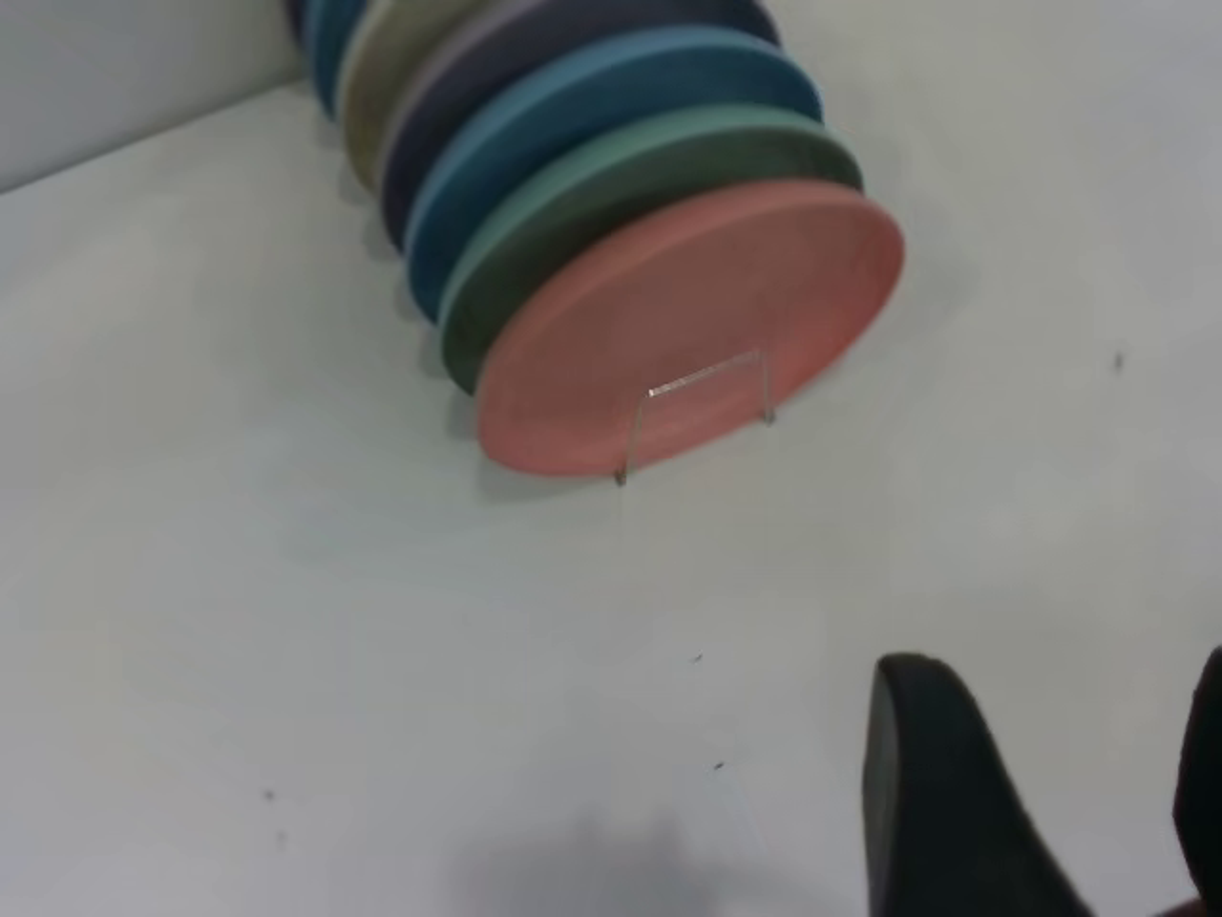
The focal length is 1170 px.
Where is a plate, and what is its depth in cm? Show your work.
Pixel: (778, 272)
Opposite edges: (477, 430), (894, 222)
Size in pixels = √((894 − 477)² + (430 − 222)²) = 466 px
Actual size ≈ 19.4 cm
Depth = focal length × actual size ÷ size in pixels = 1170 × 19.4 ÷ 466 = 48.7 cm
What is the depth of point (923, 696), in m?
0.112
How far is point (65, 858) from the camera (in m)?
0.549
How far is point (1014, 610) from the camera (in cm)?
57.4
